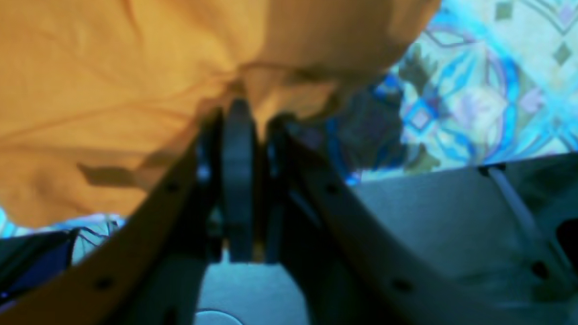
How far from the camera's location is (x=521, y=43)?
0.173 meters

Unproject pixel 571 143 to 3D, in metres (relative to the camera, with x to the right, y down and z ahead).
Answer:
(0.132, -0.009, 0.189)

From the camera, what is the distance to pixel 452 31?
16.7 cm

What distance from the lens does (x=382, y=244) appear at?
2.75 inches

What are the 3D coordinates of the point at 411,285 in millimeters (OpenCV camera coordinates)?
(19, 20, 61)

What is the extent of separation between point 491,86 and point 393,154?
52 mm

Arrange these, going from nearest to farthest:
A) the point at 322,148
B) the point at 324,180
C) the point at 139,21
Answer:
1. the point at 324,180
2. the point at 139,21
3. the point at 322,148

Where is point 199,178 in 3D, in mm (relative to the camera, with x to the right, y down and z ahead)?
(-22, 4, 89)

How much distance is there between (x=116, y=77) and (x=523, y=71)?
0.175 metres

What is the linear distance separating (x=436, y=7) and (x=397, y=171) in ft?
0.235

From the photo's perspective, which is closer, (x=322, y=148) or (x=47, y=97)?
(x=47, y=97)

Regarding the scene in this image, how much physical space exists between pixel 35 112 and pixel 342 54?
0.118m

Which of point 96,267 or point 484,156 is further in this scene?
point 484,156

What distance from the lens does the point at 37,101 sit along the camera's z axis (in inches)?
5.00

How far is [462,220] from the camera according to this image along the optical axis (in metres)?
1.075

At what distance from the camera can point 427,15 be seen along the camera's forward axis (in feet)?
0.493

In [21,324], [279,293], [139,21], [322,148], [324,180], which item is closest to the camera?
[21,324]

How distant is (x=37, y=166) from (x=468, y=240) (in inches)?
45.17

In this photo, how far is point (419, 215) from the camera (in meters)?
1.053

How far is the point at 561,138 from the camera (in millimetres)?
187

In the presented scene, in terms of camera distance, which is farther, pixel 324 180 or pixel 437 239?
pixel 437 239

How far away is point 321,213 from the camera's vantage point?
7.8 cm

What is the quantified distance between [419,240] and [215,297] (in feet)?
1.916
